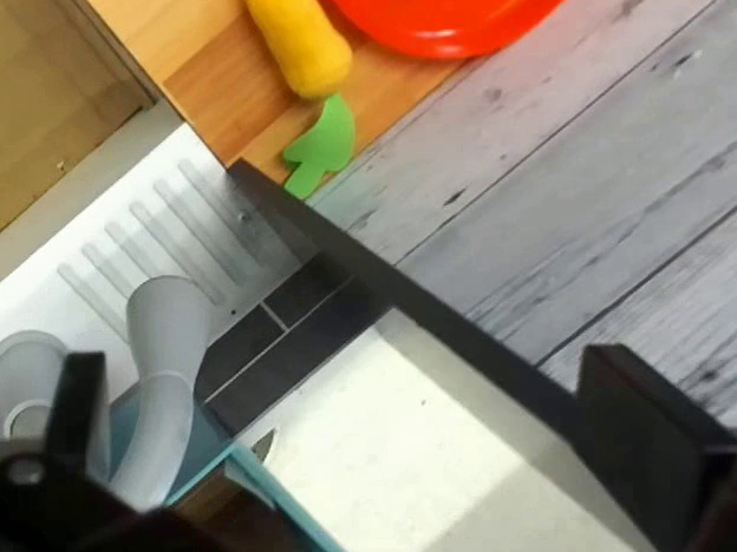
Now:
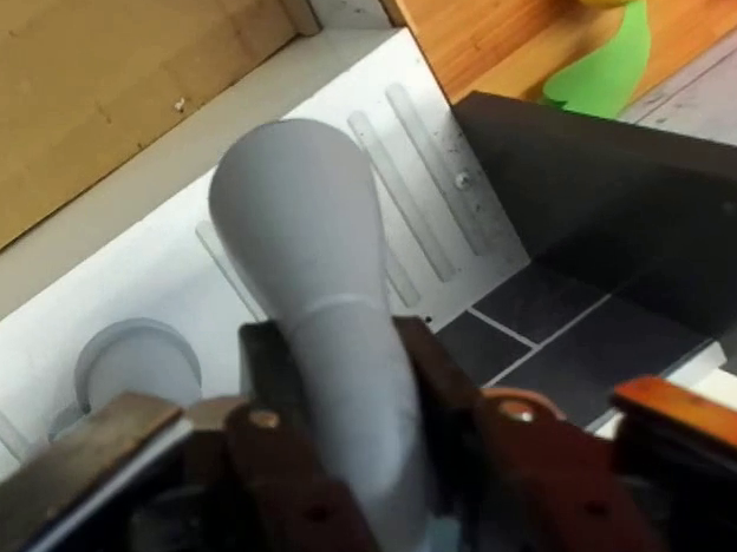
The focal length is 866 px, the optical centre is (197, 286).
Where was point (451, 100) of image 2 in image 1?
[225, 165]
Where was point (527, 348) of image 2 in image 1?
[282, 331]
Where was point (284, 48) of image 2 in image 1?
[132, 117]
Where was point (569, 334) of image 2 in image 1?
[308, 319]
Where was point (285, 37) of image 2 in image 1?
[131, 109]
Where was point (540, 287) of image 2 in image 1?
[304, 286]
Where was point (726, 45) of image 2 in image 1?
[414, 110]
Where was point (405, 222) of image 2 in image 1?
[206, 250]
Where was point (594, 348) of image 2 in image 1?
[317, 331]
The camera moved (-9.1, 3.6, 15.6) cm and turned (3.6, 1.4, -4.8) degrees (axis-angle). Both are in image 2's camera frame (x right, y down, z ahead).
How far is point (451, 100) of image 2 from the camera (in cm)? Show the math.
Match in image 1: (225, 165)
Lens distortion: small
Corrected for the turn = (225, 165) rotated by (-3.6, -1.4, 4.8) degrees = (211, 222)
Shift in x = 211 − 451 = -240 px
Pixels from centre = 211 − 197 = 14 px
Depth = (focal length × move right − pixels from centre × move ahead) ÷ shift = (866 × (-9.1) − 14 × 15.6) ÷ (-240) = (-7880.6 − 218.4) ÷ (-240) = -8099 ÷ (-240) = 33.7 cm
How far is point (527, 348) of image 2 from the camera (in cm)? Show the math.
Match in image 1: (282, 331)
Lens distortion: small
Corrected for the turn = (282, 331) rotated by (-3.6, -1.4, 4.8) degrees = (255, 392)
Shift in x = 255 − 527 = -272 px
Pixels from centre = 255 − 197 = 58 px
Depth = (focal length × move right − pixels from centre × move ahead) ÷ shift = (866 × (-9.1) − 58 × 15.6) ÷ (-272) = (-7880.6 − 904.8) ÷ (-272) = -8785.4 ÷ (-272) = 32.3 cm
